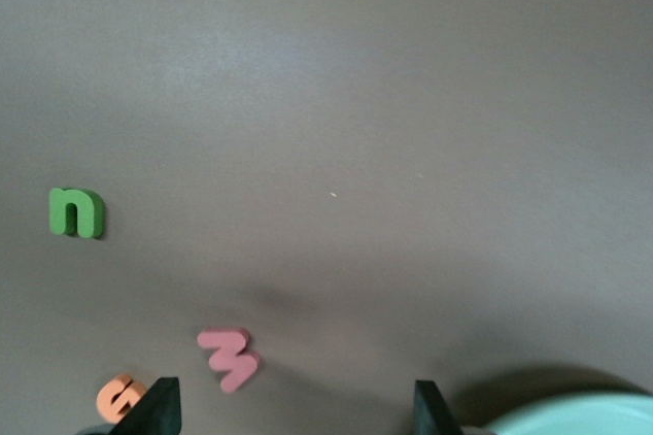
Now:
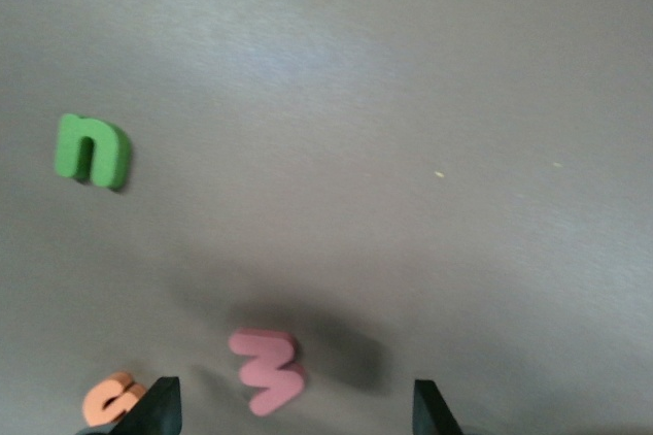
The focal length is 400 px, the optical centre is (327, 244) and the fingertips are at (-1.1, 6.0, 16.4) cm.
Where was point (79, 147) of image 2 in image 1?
[66, 211]
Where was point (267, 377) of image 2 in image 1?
[229, 362]
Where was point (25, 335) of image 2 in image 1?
[44, 356]
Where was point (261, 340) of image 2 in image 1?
[221, 336]
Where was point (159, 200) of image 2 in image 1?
[131, 241]
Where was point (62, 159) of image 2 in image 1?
[54, 221]
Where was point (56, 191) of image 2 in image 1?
[53, 245]
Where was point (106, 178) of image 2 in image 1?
[89, 232]
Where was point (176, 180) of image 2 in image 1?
[141, 225]
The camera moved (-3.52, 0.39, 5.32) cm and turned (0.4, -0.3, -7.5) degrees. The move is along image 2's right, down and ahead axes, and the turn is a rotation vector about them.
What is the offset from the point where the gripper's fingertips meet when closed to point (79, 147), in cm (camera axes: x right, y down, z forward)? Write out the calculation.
In image 1: (66, 211)
Lens distortion: small
Corrected for the turn = (66, 211) rotated by (-0.4, 0.3, 7.5) degrees = (76, 180)
Shift in y = 180 - 147 = 33 px
Pixels from centre = 180 - 244 = -64 px
Depth = (focal length × move down - pixels from centre × move ahead) / shift = (400 × 0.39 - (-64) × 5.32) / 33 = (156 - (-340.48)) / 33 = 496.48 / 33 = 15.0 cm
Right of the camera = (x - centre x) × depth / focal length = (79 - 327) × 15.0 / 400 = -9.3 cm
Down from the camera = (y - centre y) × depth / focal length = (147 - 244) × 15.0 / 400 = -3.6 cm
Offset = (right, down, depth) - fingertips = (-9.3, -3.6, 15.0) - (-1.1, 6.0, 16.4) = (-8.2, -9.6, -1.4) cm
Between the fingers? no
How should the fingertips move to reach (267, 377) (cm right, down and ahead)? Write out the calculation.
In image 1: (229, 362)
Lens distortion: small
Corrected for the turn = (229, 362) rotated by (-0.4, 0.3, 7.5) degrees = (216, 351)
Shift in x = 216 - 267 = -51 px
Pixels from centre = 216 - 327 = -111 px
Depth = (focal length × move right - pixels from centre × move ahead) / shift = (400 × (-3.52) - (-111) × 5.32) / (-51) = (-1408 - (-590.52)) / (-51) = -817.48 / (-51) = 16.0 cm
Right of the camera = (x - centre x) × depth / focal length = (267 - 327) × 16.0 / 400 = -2.4 cm
Down from the camera = (y - centre y) × depth / focal length = (377 - 244) × 16.0 / 400 = 5.3 cm
Offset = (right, down, depth) - fingertips = (-2.4, 5.3, 16.0) - (-1.1, 6.0, 16.4) = (-1.3, -0.7, -0.4) cm
Between the fingers? yes
